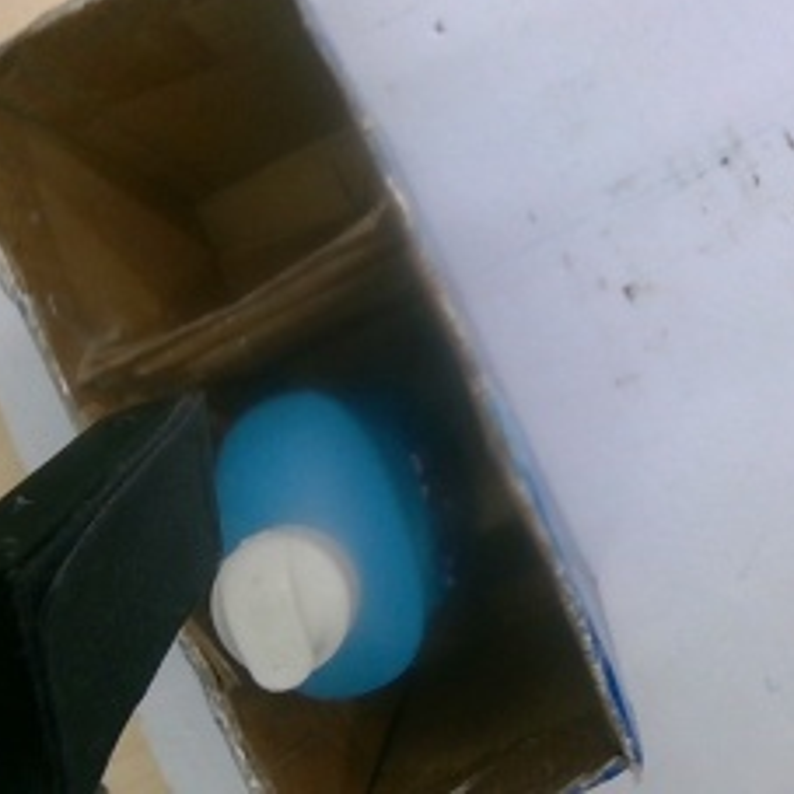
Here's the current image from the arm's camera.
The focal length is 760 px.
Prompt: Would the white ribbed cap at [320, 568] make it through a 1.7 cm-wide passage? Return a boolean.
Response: False

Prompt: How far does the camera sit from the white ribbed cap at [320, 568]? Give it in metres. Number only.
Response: 0.169

